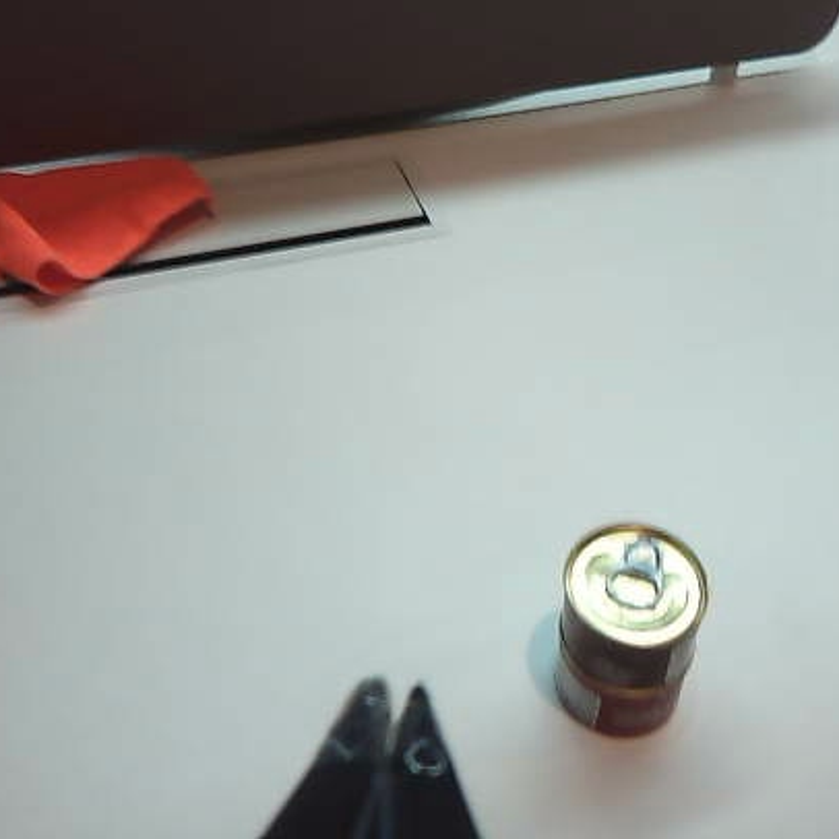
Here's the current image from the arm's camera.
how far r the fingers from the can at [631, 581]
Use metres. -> 0.276 metres
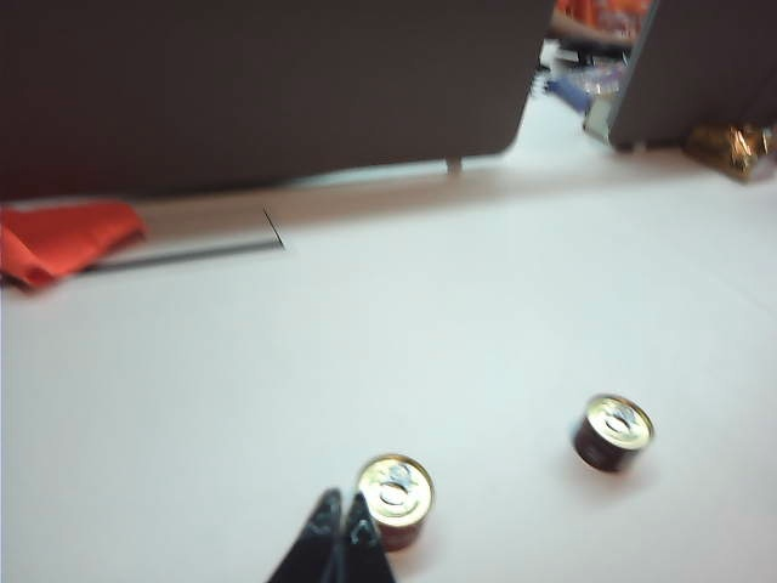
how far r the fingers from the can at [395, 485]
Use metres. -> 0.299 metres
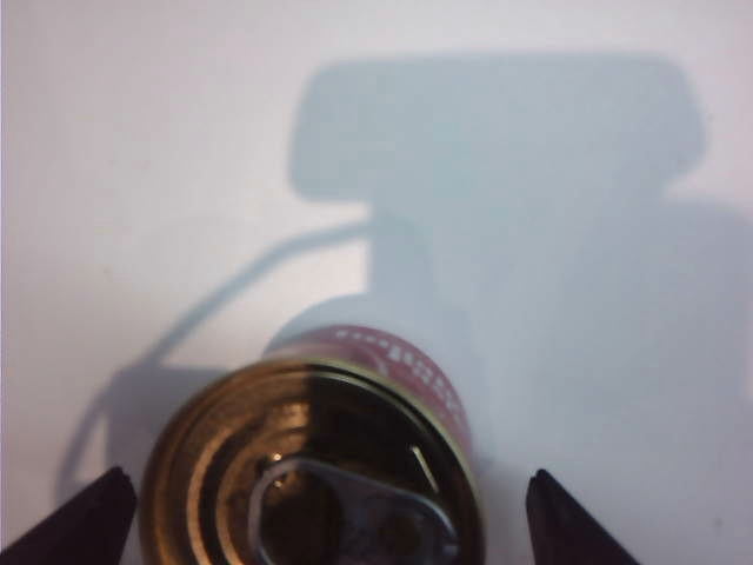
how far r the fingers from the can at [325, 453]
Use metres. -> 0.017 metres
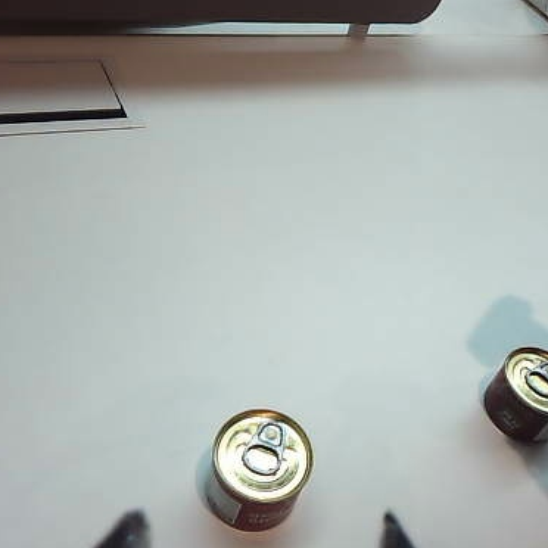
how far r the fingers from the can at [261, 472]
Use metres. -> 0.263 metres
